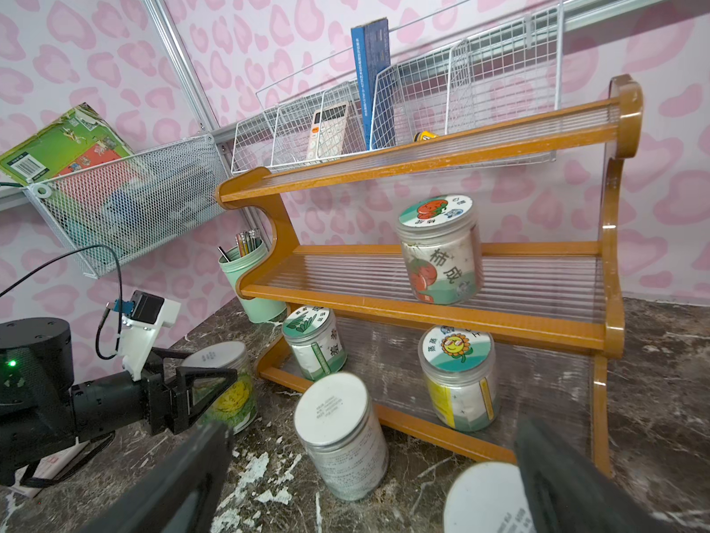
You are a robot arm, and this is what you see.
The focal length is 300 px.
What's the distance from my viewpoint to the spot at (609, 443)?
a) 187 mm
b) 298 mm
b
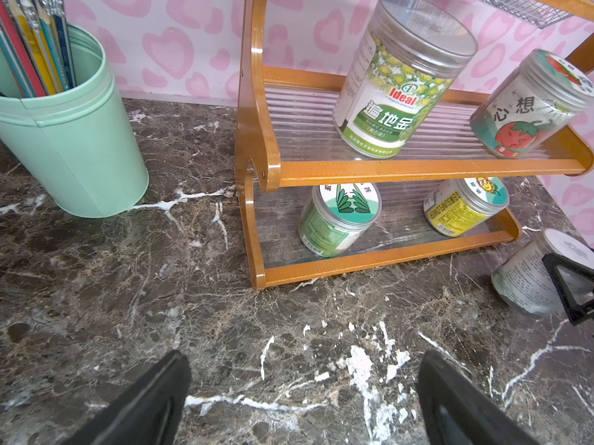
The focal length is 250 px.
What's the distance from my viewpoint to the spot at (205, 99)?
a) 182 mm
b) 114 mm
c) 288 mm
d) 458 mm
d
